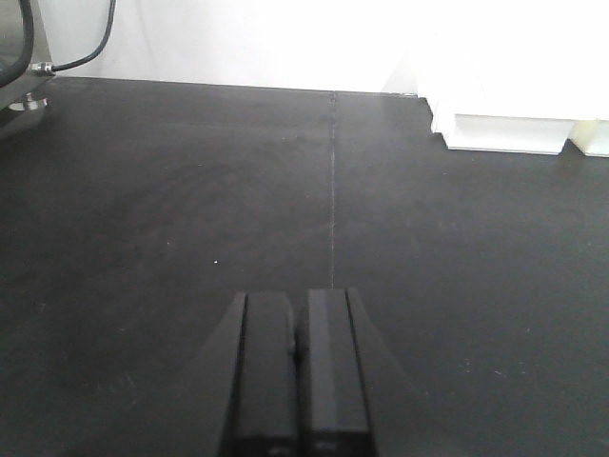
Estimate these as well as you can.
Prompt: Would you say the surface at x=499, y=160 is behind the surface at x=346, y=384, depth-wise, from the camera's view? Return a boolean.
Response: True

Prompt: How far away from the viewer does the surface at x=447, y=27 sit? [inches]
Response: 26.8 inches

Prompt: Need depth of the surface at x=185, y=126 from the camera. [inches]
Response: 24.0 inches

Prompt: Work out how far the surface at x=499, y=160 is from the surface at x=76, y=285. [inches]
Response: 18.0 inches

